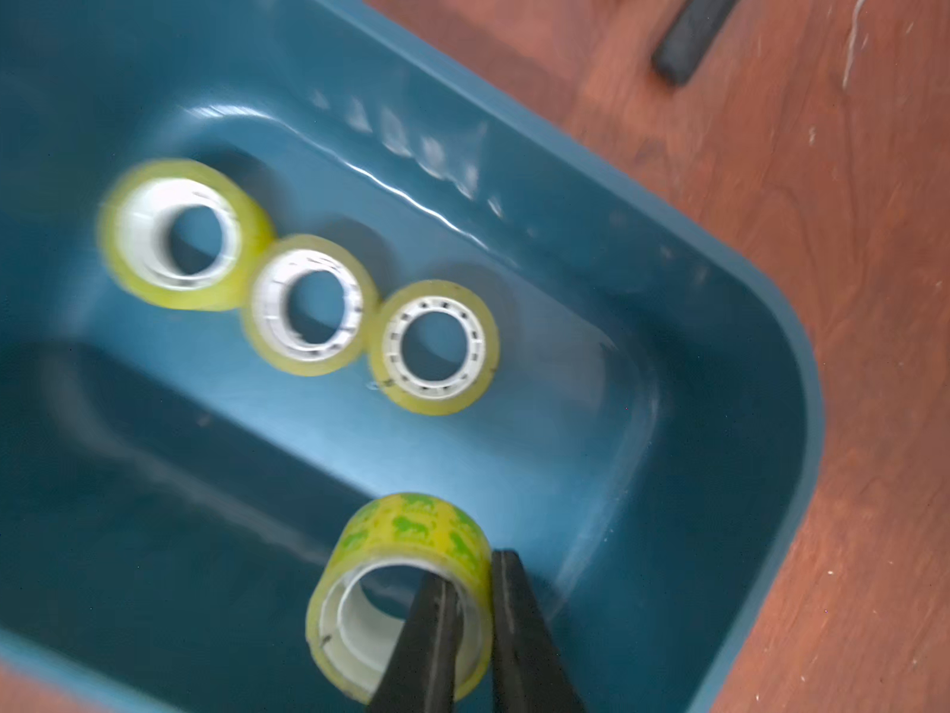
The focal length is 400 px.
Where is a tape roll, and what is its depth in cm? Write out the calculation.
Location: (160, 189)
Opposite edges: (149, 302), (213, 169)
Size in the image = √((213 - 149)² + (302 - 169)²) = 148 px
Physical size ≈ 4.7 cm
Depth = focal length × physical size / size in the image = 400 × 4.7 / 148 = 12.7 cm
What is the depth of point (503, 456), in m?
0.167
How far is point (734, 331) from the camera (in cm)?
11.8
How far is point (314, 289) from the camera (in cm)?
15.6
